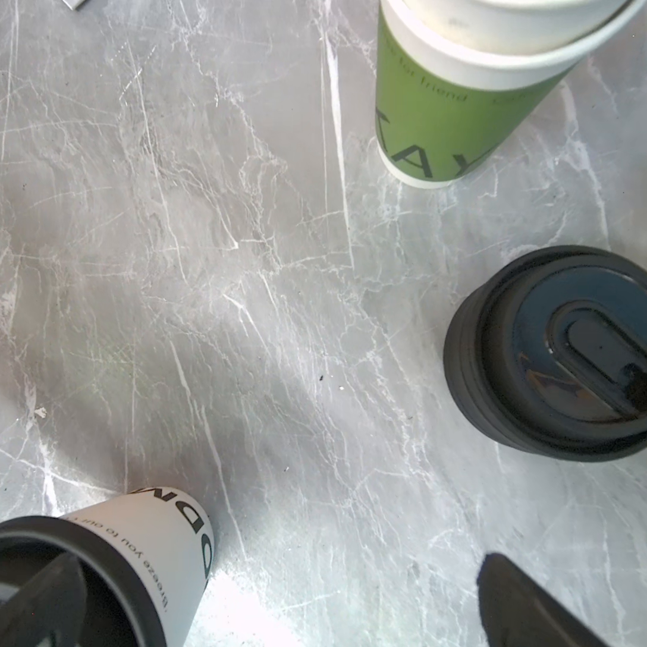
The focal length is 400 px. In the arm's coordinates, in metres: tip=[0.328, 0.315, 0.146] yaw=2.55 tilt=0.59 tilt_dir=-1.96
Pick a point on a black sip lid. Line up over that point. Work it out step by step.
Black sip lid: pixel (568, 350)
Spot straight below the gripper: (306, 467)
Offset right in the image ≈ 0.110 m
Offset up in the image ≈ 0.055 m
Image right, in the arm's axes = (cos(yaw), sin(yaw)) = (cos(2.55), sin(2.55)) = (-0.830, 0.558)
Image up, in the arm's axes = (-sin(yaw), cos(yaw)) = (-0.558, -0.830)
Move = offset right × image right + offset up × image up = 0.110 × (-0.830, 0.558) + 0.055 × (-0.558, -0.830) = (-0.122, 0.016) m
Goal = tip + move = (0.328, 0.315) + (-0.122, 0.016) = (0.206, 0.331) m
Distance to move = √((-0.122)² + 0.016²) = 0.123 m
Already lined up (within 0.02 m)? 0.123 ≥ 0.02, so no
